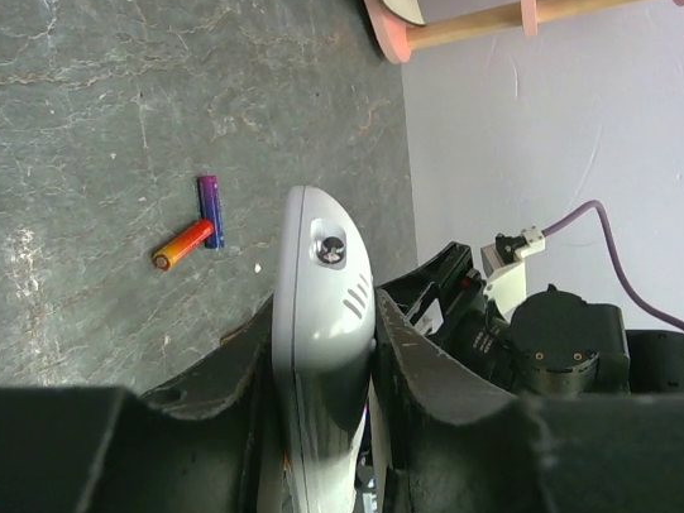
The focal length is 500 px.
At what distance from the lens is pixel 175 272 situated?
26.7 cm

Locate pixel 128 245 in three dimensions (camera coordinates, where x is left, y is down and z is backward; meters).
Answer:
(0.103, -0.005, -0.237)

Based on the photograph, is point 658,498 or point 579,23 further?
point 579,23

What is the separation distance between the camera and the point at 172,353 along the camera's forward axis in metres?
0.26

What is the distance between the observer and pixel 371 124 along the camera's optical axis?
59.9cm

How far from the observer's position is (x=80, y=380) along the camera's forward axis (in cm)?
20.9

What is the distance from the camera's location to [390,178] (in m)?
0.66

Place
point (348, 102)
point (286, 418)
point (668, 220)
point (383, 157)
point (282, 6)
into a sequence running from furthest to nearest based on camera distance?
1. point (668, 220)
2. point (383, 157)
3. point (348, 102)
4. point (282, 6)
5. point (286, 418)

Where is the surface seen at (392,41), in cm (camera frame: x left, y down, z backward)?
(-6.3, -26.9, -60.7)

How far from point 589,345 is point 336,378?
0.26 meters

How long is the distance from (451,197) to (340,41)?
1.124ft

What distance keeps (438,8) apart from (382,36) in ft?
0.71

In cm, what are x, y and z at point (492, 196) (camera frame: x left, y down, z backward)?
(-23.1, -9.3, -76.0)

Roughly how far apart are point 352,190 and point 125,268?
32.1 cm

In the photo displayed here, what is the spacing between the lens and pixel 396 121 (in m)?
0.71

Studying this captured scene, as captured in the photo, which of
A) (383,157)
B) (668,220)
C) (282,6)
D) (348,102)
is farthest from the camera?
(668,220)

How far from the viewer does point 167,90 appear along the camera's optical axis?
266mm

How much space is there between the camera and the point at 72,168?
0.688 feet

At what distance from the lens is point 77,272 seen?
210 millimetres

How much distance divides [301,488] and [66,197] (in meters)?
0.16

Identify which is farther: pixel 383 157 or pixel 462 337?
pixel 383 157

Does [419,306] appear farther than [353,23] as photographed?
No

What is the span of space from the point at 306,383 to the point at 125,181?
0.18 m
